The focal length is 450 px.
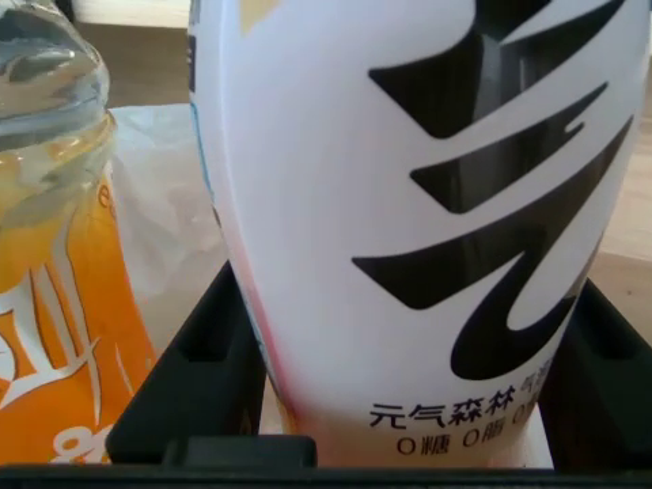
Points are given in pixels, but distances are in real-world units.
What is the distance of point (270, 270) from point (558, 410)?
0.063 meters

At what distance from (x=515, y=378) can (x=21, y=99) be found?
112 mm

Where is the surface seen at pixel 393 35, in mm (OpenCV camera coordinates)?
(7, -22, 46)

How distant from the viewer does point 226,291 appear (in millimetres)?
99

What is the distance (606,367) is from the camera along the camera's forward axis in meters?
0.074

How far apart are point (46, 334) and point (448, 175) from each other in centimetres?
10.8

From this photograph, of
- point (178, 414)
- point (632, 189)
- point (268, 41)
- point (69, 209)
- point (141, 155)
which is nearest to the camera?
point (268, 41)

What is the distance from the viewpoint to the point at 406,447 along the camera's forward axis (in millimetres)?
78

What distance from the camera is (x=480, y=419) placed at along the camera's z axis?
7.6 cm

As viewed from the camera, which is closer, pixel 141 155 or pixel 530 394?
pixel 530 394

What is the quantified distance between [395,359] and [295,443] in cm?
1.9

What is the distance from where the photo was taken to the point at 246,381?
0.082 meters

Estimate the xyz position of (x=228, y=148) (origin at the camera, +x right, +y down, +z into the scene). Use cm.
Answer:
(-1.2, -1.2, 5.7)

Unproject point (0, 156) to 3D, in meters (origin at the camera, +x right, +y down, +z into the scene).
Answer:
(-0.066, -0.018, 0.095)

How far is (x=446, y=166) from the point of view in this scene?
0.172 ft

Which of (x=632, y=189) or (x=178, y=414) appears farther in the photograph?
(x=632, y=189)

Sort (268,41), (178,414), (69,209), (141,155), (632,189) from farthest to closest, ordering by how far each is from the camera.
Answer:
(632,189), (141,155), (69,209), (178,414), (268,41)

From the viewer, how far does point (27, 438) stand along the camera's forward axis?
0.124 m

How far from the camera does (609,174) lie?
2.29 inches

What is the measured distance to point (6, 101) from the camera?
9.5 centimetres

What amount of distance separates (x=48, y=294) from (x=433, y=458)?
96 mm

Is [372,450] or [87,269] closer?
[372,450]

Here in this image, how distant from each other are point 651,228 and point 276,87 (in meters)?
0.377
